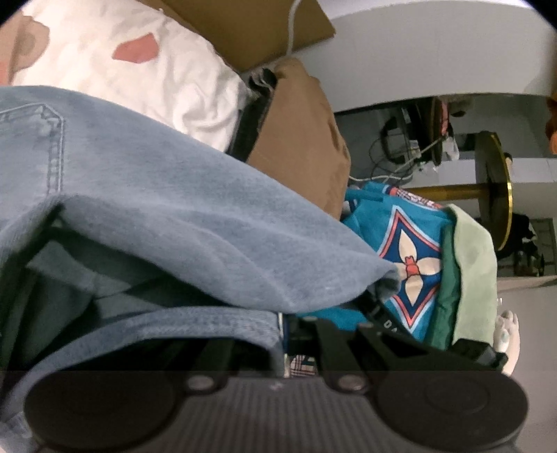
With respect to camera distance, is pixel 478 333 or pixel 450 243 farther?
pixel 450 243

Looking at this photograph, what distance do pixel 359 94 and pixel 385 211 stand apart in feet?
0.784

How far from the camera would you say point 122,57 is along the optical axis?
19.9 cm

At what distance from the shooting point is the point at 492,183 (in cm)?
81.4

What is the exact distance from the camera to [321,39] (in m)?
0.298

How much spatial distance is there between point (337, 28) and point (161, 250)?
41.2 centimetres

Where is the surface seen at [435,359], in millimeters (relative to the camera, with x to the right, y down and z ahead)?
(51, 36, 67)

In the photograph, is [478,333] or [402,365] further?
[478,333]

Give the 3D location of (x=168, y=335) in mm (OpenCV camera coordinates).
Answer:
(-40, 32, 84)

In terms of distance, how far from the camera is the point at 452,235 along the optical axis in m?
0.441

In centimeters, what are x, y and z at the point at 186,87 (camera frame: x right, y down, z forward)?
(-12.2, -21.3, 28.3)

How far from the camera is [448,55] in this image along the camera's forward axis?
26.8cm

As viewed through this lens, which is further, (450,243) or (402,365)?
(450,243)

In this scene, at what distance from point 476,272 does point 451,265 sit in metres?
0.059

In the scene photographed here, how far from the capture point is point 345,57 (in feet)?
1.070

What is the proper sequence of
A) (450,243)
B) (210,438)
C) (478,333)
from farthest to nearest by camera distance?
(450,243)
(478,333)
(210,438)

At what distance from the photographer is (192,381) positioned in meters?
0.061

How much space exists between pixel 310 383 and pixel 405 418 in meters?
0.026

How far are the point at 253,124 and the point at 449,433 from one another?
380mm

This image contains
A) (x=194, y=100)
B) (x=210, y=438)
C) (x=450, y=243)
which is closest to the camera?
(x=210, y=438)

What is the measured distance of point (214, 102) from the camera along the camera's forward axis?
1.050 feet

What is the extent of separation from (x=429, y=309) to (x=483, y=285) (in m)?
0.125

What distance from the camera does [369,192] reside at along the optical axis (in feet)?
1.749
